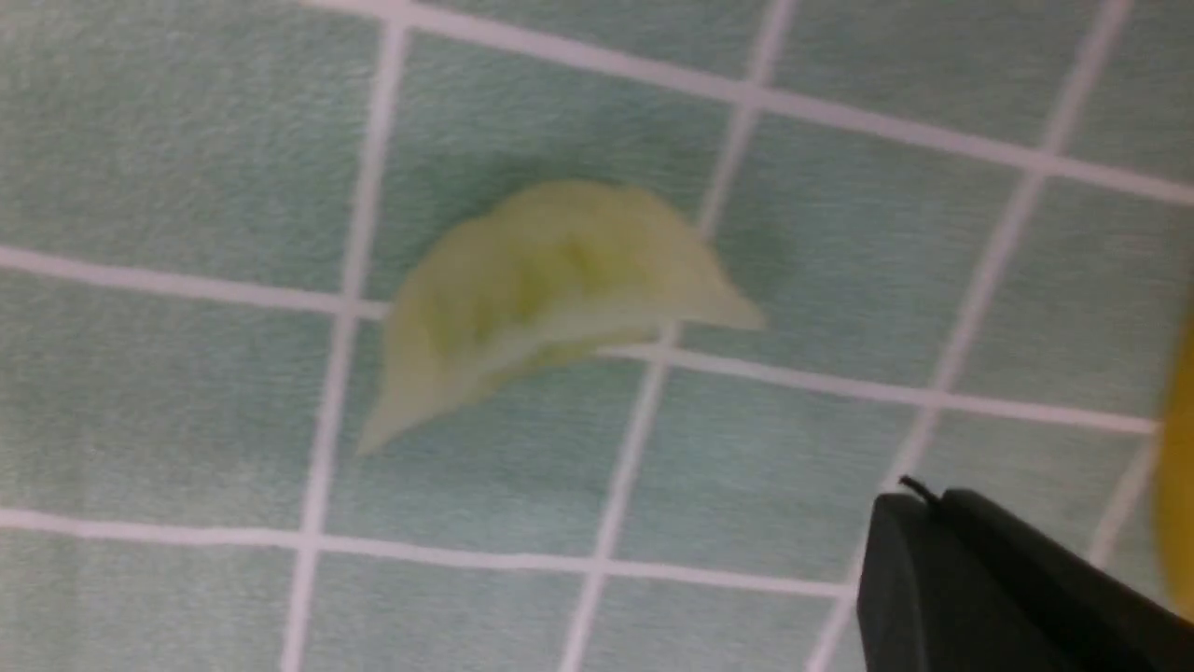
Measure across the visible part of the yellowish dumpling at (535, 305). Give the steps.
Actual size ≈ 2.7 cm
Opposite edges: (502, 202), (554, 364)
Size in the image = √((554 − 502)² + (364 − 202)²) = 170 px
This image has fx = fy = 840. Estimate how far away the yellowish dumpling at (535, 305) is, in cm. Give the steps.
Depth = focal length × actual size / size in the image = 840 × 2.7 / 170 = 13.3 cm
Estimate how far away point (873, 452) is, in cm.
15.3
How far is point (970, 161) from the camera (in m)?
0.134
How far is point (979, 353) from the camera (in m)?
0.148
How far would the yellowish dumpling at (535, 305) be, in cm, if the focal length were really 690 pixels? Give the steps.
Depth = focal length × actual size / size in the image = 690 × 2.7 / 170 = 11.0 cm
